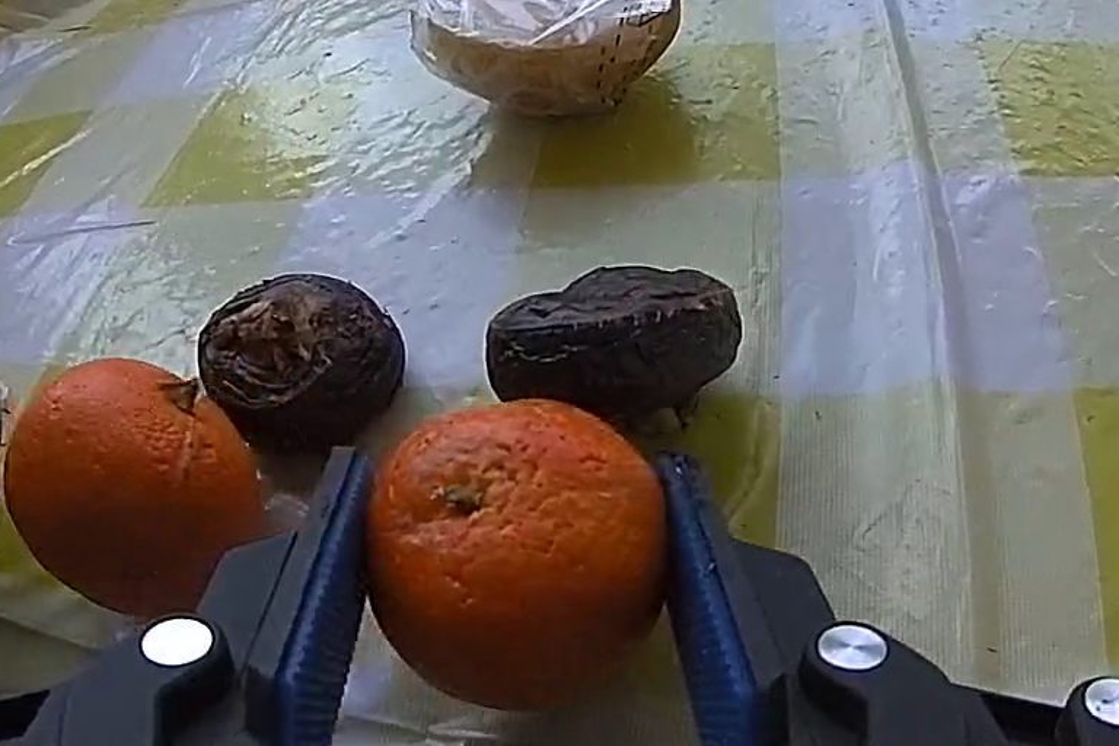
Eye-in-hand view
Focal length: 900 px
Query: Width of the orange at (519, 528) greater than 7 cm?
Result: no
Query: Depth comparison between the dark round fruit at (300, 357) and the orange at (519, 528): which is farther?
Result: dark round fruit
